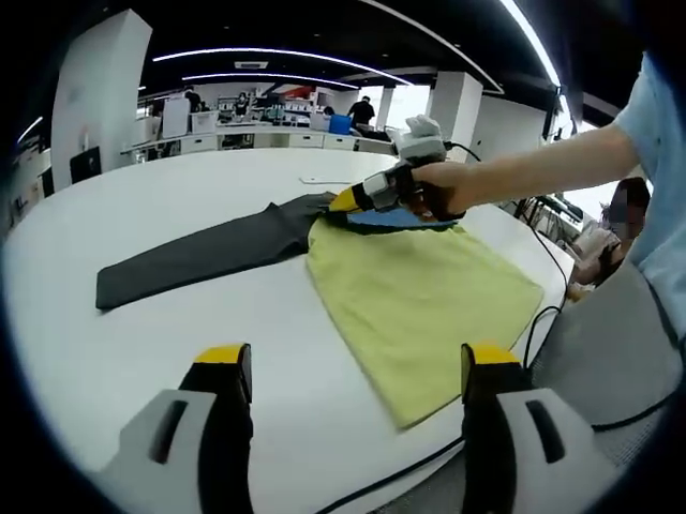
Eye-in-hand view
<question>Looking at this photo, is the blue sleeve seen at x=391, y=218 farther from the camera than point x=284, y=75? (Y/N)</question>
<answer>N.</answer>
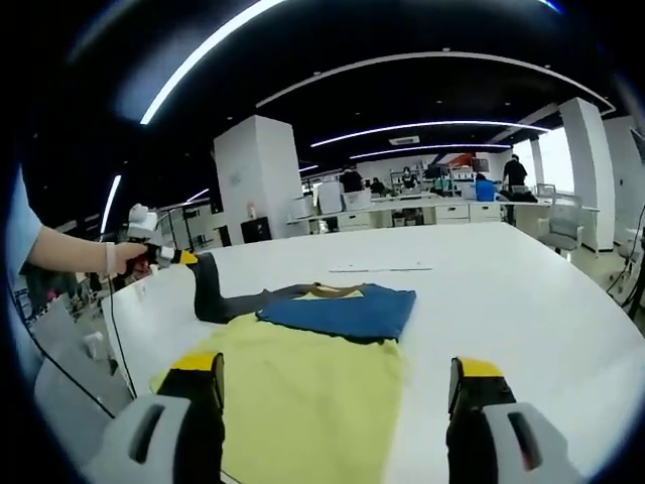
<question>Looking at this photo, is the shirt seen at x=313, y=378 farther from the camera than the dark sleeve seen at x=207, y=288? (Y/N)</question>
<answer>N.</answer>
